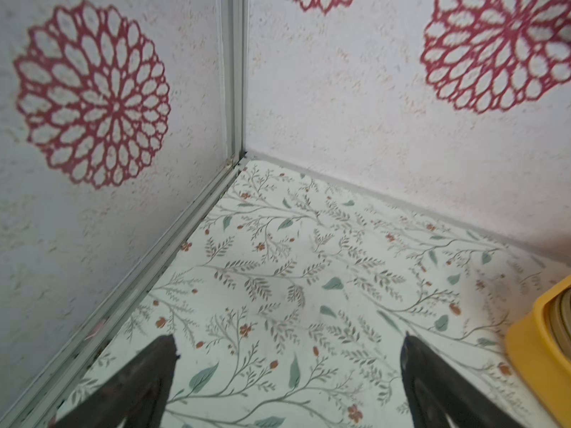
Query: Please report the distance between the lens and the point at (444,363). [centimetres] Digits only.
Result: 7.2
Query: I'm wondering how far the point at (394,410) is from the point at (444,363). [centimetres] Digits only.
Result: 24.0
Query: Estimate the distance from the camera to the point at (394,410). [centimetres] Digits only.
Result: 25.0
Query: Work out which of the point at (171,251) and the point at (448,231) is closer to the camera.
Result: point at (171,251)
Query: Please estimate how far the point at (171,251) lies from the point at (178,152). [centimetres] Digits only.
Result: 14.9
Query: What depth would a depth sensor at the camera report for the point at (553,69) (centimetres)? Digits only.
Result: 31.5
